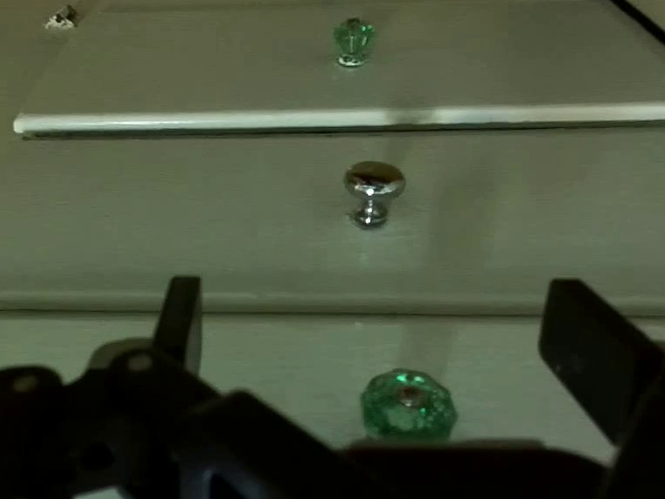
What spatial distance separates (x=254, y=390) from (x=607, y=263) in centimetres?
18.2

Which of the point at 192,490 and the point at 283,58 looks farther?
the point at 283,58

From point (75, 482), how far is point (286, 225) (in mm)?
232

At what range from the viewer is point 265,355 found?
10.24 inches

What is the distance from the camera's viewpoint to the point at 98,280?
0.968 feet

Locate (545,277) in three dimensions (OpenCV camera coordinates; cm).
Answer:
(9.7, 1.3, 31.1)

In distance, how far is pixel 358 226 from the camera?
337 mm

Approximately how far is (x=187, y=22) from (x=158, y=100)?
15.5cm

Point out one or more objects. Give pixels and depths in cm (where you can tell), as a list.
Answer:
- green glass knob (408, 404)
- chrome knob (374, 191): 32.1 cm

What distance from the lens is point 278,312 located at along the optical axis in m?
0.29

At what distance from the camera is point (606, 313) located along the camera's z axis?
5.67 inches

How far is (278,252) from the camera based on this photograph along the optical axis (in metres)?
0.32

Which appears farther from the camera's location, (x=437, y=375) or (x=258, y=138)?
(x=258, y=138)

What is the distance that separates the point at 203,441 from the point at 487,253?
25.4 centimetres

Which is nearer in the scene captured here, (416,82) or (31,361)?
(31,361)

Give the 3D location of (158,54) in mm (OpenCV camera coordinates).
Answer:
(-138, -156, 492)

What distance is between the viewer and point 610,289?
0.31 metres

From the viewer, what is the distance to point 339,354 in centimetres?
26.3
